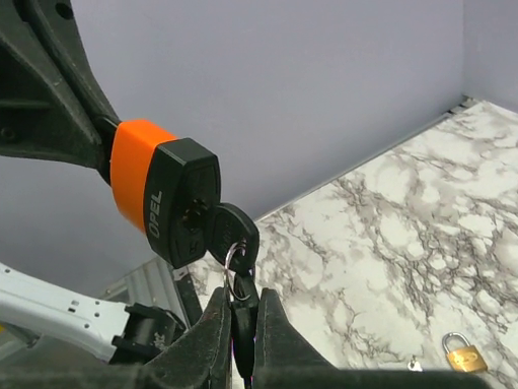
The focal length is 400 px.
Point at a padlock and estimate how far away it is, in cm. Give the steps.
Pixel: (465, 360)
Opposite edges: (450, 364), (473, 346)
Apparent span = √((473 − 450)² + (364 − 346)²) = 29 px
Physical span ≈ 3.7 cm
Distance from the camera = focal length × physical span ÷ apparent span = 400 × 3.7 ÷ 29 = 51.0 cm
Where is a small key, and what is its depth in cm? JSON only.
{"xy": [229, 225], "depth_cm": 13.9}
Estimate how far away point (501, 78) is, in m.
0.772
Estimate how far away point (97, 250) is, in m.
0.757
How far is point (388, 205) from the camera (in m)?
0.712
